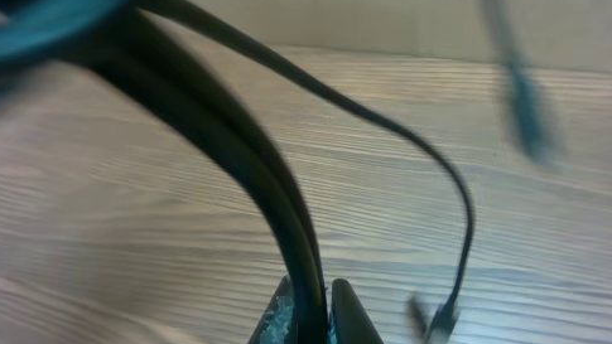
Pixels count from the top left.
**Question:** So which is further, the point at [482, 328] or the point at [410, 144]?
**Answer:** The point at [410, 144]

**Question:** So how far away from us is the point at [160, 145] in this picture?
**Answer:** Roughly 50.1 cm

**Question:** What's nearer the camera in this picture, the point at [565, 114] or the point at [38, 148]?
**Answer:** The point at [565, 114]

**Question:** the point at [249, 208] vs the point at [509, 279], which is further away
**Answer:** The point at [249, 208]

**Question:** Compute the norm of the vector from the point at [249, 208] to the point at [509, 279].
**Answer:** Roughly 25.2 cm

